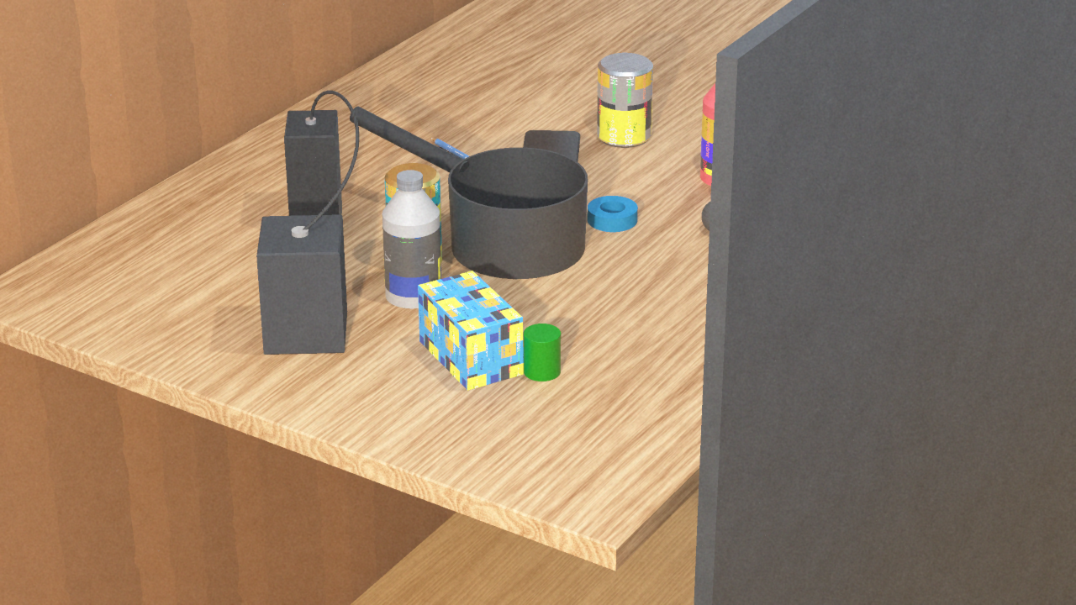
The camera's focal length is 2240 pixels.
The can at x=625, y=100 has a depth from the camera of 3.0 m.
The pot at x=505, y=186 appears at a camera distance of 2.8 m.
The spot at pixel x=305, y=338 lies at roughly 2.5 m from the camera.
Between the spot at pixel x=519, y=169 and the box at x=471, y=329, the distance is 0.4 m.
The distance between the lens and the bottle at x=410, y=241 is 2.6 m.
